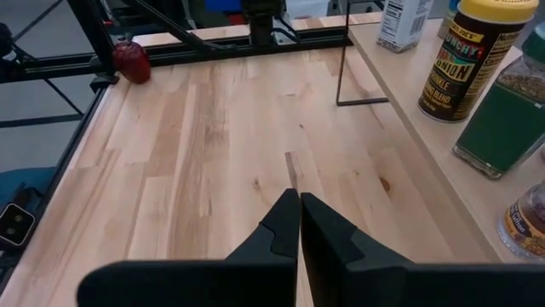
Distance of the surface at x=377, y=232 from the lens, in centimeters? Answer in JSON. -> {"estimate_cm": 35.3}
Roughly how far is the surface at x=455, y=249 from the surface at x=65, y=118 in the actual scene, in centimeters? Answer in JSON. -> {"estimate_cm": 217.7}
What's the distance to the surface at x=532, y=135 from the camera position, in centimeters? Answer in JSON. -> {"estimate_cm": 18.4}
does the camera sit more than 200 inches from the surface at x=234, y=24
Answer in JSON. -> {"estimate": false}
